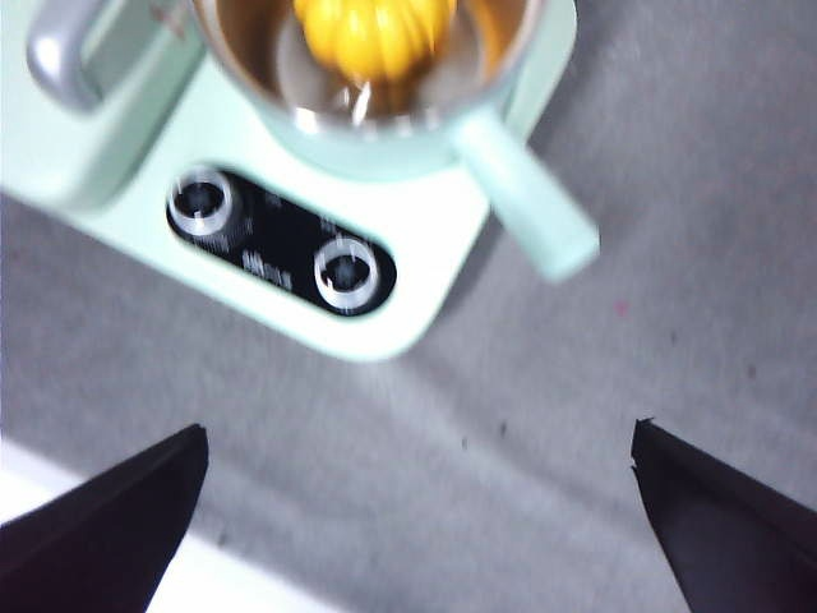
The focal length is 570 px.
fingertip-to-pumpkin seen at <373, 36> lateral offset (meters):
0.02 to the left
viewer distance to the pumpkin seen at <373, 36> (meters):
0.28
